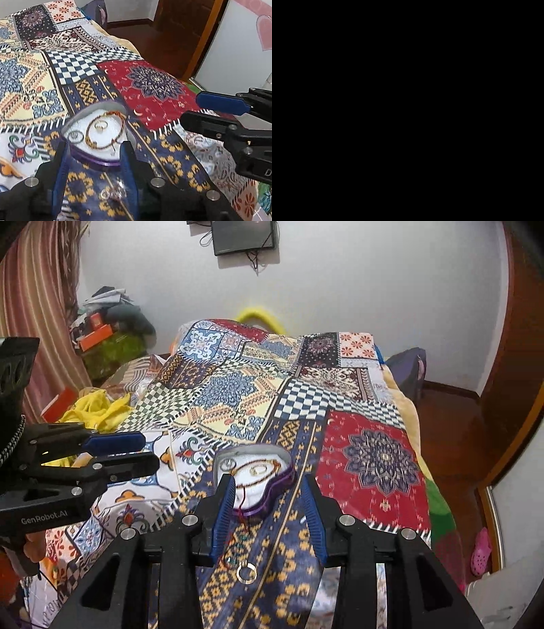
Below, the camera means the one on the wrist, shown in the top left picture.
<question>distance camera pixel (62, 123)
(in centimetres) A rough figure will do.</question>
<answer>27cm</answer>
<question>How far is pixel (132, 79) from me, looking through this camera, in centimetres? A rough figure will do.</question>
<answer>35cm</answer>
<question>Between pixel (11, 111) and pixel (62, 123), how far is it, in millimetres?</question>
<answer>83mm</answer>
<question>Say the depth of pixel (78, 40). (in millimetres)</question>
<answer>555mm</answer>
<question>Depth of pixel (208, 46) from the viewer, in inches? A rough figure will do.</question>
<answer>45in</answer>
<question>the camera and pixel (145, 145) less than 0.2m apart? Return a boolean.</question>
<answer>false</answer>
